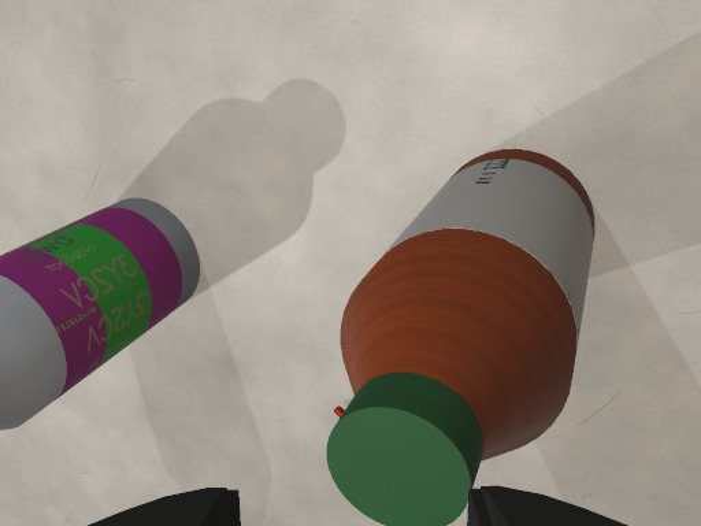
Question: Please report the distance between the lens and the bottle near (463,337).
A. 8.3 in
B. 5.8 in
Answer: B

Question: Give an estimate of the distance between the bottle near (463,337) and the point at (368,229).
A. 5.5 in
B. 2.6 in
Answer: A

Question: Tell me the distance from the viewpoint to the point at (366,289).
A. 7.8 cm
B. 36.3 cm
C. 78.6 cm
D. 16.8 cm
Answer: D

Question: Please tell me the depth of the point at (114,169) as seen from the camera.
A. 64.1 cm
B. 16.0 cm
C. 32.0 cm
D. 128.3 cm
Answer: C

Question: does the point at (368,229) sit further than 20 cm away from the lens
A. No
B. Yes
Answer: B

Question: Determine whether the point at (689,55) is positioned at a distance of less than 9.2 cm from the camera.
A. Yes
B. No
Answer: B

